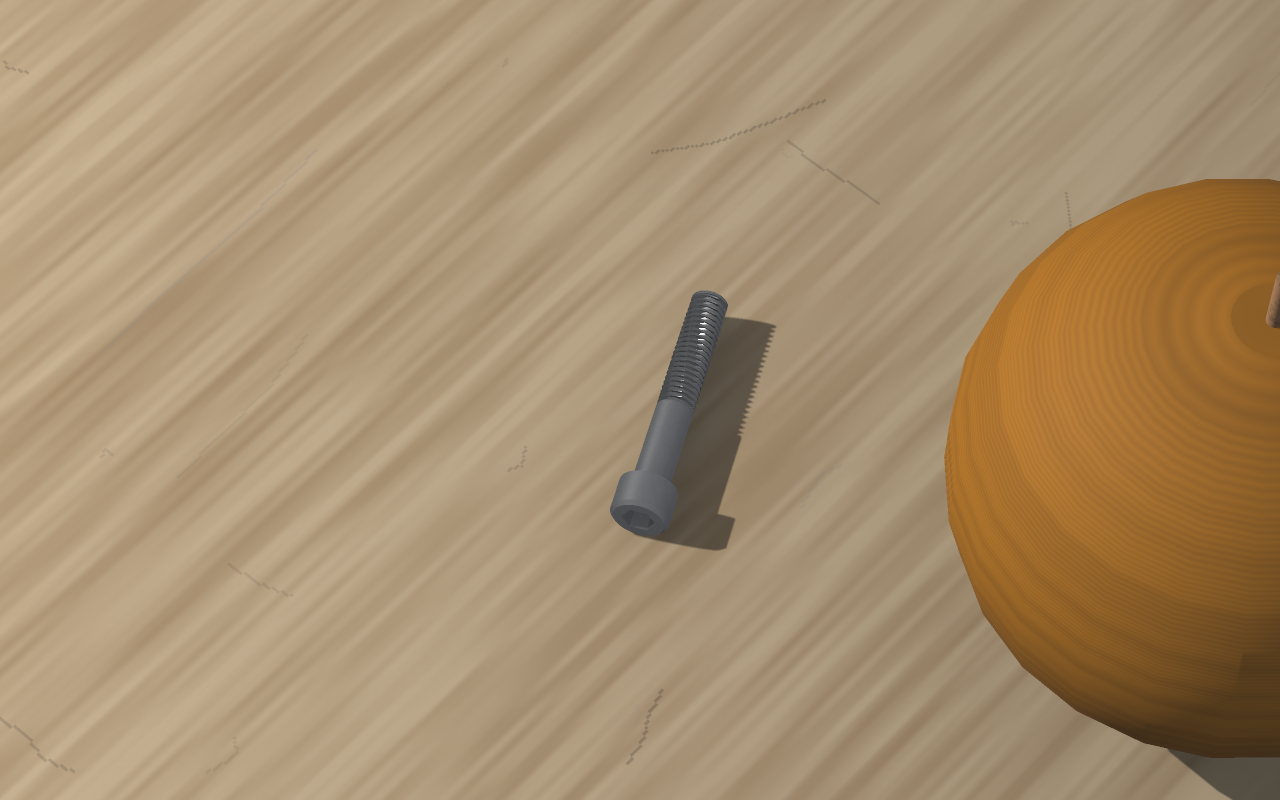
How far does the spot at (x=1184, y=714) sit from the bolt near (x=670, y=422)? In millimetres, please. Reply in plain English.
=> Around 101 mm, point to point.
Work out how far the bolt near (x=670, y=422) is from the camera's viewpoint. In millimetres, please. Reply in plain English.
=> 722 mm from the camera.
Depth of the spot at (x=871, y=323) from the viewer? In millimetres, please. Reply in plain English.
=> Close to 742 mm.
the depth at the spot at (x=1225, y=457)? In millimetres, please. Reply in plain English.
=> I'd estimate 645 mm.
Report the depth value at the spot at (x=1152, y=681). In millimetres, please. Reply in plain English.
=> I'd estimate 658 mm.
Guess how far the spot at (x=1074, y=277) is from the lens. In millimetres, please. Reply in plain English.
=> The depth is 666 mm.
